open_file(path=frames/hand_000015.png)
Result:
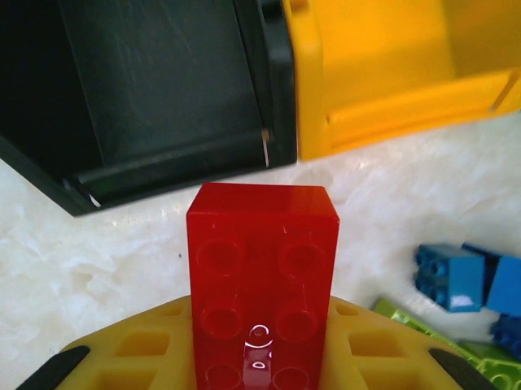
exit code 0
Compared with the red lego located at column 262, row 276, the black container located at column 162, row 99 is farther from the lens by 116 mm.
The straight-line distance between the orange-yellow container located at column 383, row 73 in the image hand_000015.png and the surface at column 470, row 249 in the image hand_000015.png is 124 mm.
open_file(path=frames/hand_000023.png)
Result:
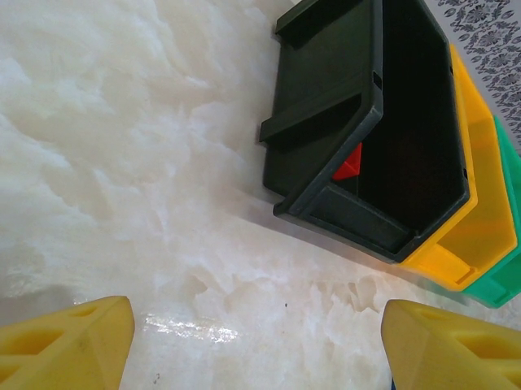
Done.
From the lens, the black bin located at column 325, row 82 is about 174 mm away.
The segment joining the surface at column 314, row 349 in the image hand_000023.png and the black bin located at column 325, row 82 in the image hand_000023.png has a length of 158 mm.
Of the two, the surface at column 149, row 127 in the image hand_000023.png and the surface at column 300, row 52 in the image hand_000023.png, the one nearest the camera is the surface at column 149, row 127 in the image hand_000023.png.
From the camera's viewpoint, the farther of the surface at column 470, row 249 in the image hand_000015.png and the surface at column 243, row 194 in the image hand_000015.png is the surface at column 470, row 249 in the image hand_000015.png.
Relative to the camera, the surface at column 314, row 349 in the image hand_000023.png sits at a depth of 196 mm.
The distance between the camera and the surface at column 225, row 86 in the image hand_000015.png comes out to 189 mm.
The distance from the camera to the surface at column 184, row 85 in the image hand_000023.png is 170 mm.
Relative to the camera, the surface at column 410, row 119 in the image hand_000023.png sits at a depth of 247 mm.
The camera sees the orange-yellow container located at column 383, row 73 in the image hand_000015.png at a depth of 190 mm.
